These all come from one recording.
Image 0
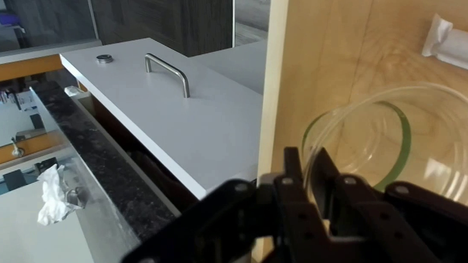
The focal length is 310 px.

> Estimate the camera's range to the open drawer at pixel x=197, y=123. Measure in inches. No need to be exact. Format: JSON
{"result_in": 14}
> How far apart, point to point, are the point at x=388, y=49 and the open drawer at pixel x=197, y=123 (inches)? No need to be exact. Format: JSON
{"result_in": 8}
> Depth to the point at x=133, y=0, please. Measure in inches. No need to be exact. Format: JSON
{"result_in": 87}
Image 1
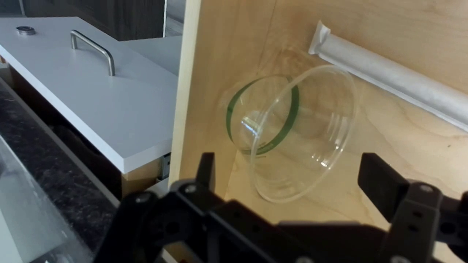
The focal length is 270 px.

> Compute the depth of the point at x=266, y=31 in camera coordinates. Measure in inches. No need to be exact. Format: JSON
{"result_in": 8}
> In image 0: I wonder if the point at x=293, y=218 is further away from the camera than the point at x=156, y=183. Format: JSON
{"result": false}
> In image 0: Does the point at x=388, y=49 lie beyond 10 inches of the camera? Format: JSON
{"result": false}
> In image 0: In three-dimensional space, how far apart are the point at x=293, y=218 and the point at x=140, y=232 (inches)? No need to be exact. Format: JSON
{"result_in": 9}
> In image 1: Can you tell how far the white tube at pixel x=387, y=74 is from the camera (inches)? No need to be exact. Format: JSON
{"result_in": 7}
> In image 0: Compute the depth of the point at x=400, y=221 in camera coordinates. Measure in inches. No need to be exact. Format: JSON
{"result_in": 4}
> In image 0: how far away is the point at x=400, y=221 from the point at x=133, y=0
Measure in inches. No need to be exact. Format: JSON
{"result_in": 96}
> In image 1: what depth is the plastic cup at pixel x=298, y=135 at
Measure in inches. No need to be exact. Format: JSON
{"result_in": 9}
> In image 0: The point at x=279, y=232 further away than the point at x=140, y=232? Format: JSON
{"result": false}
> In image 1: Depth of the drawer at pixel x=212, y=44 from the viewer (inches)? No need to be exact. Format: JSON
{"result_in": 7}
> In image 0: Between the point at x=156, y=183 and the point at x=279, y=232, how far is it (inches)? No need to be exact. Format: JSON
{"result_in": 11}
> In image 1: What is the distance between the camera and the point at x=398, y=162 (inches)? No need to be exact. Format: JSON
{"result_in": 8}
